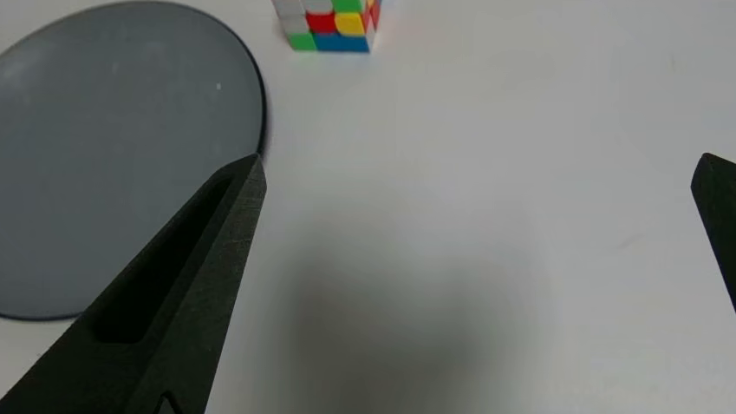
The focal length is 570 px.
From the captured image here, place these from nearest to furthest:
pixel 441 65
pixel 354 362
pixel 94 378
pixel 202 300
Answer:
pixel 94 378, pixel 202 300, pixel 354 362, pixel 441 65

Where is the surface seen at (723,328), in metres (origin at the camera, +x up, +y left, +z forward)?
(-0.063, -0.183, 0.272)

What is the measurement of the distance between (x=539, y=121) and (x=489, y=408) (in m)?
0.17

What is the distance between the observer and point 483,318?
0.30 metres

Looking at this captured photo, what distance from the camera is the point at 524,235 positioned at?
314 mm

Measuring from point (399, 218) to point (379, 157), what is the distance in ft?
0.14

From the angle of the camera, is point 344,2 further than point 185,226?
Yes

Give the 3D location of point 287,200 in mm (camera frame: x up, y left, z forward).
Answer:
(4, 48, 352)

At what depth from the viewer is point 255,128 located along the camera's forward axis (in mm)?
363

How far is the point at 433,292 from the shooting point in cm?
31.0

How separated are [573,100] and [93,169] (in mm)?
310

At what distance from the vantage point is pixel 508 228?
12.50 inches

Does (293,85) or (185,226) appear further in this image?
(293,85)

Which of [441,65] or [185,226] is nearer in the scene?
[185,226]

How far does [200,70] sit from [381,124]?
0.13m

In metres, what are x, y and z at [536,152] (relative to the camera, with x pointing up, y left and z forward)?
(0.033, -0.103, 0.335)

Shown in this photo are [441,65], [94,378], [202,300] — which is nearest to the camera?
[94,378]

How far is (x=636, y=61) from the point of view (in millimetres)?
350

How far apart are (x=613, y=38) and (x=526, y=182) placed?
125 millimetres

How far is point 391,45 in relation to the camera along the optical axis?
389 mm

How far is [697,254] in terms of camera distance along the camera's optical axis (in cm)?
29.0

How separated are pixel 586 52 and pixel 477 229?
0.480 ft

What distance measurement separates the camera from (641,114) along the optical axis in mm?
333
